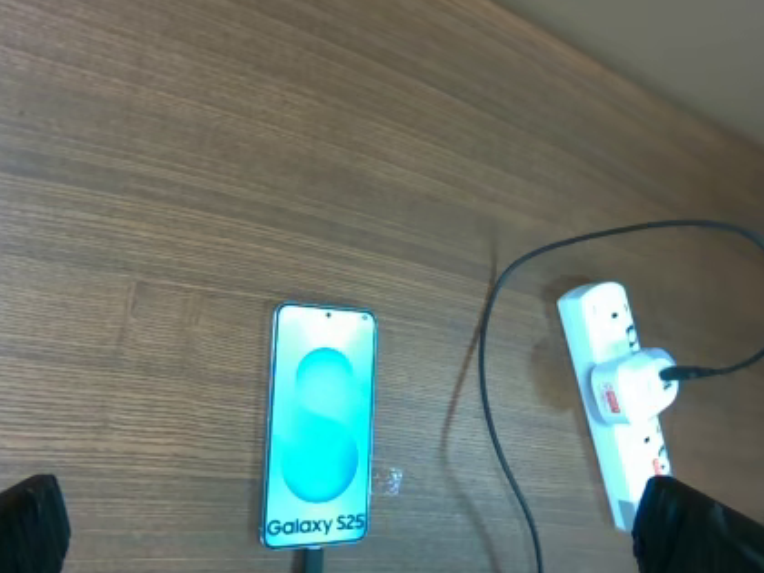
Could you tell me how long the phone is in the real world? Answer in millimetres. About 146 millimetres
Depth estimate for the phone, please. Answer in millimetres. About 362 millimetres
